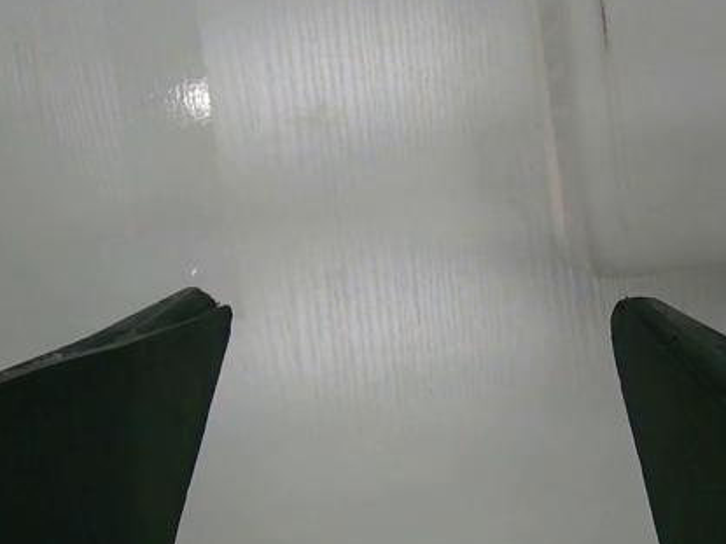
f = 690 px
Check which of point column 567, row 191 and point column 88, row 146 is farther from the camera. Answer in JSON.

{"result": "point column 88, row 146"}

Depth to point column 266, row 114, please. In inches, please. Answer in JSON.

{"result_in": 13}

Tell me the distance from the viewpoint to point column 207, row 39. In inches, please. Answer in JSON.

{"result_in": 13}

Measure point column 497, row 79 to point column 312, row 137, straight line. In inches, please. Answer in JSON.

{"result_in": 4}

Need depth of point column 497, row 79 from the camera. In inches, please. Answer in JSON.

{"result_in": 12}

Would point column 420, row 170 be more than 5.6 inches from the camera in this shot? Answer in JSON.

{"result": true}

